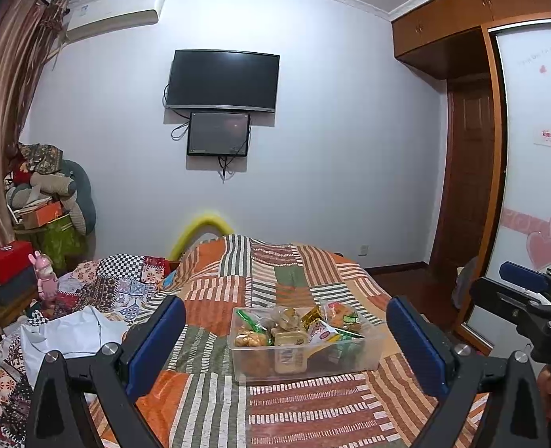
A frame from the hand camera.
- depth of the patchwork quilt near (314,412): 0.9ft.
- sensor-to-surface at (279,300) distance: 2.3ft.
- depth offset the surface at (177,198) relative to the surface at (313,388): 4.1ft.
- the surface at (188,244) z distance from camera: 5.3ft.
- real distance the surface at (143,241) to the surface at (313,388): 5.3ft.
- camera-to-surface at (362,124) distance: 5.6ft.
- the surface at (113,168) depth from viewpoint: 4.5ft.
